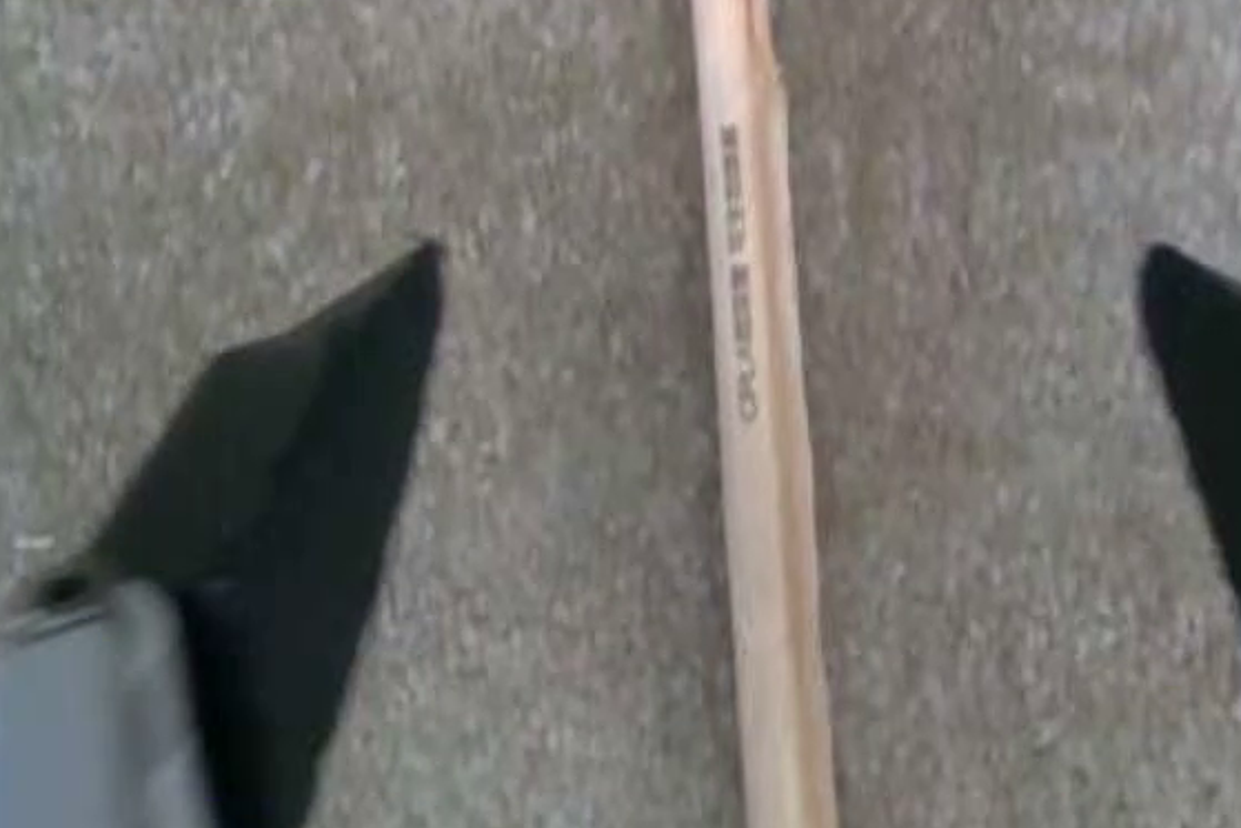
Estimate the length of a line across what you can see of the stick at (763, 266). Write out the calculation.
Actual size ≈ 1.4 cm
Opposite edges: (709, 270), (796, 264)
Apparent size = √((796 - 709)² + (270 - 264)²) = 87 px
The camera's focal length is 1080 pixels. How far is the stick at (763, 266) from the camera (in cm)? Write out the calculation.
Depth = focal length × actual size / apparent size = 1080 × 1.4 / 87 = 17.4 cm
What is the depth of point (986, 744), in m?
0.187
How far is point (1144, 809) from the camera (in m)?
0.187
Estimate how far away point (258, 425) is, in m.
0.094
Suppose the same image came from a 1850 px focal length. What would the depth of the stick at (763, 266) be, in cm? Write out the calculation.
Depth = focal length × actual size / apparent size = 1850 × 1.4 / 87 = 29.8 cm
